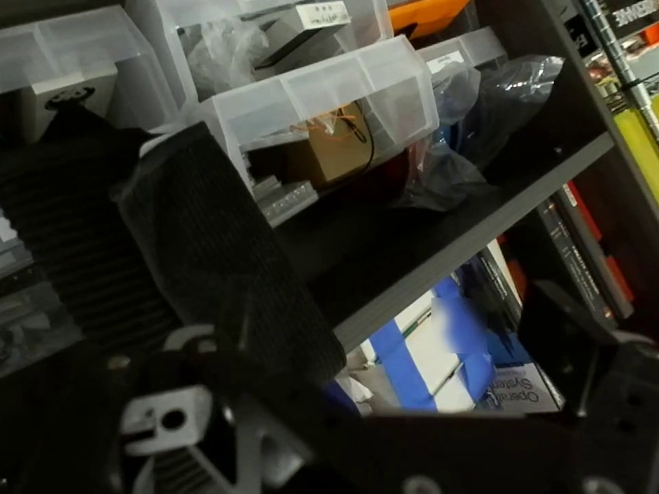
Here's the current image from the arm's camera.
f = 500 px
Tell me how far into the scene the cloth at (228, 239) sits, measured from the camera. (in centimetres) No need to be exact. The cloth at (228, 239) sits about 33 cm away.
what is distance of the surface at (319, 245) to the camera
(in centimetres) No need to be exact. Its depth is about 78 cm.
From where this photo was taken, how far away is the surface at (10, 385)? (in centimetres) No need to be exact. Close to 52 cm.
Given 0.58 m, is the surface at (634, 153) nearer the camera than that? nope
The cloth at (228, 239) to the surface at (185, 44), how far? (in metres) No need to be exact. approx 0.24 m
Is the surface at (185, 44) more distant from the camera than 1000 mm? nope
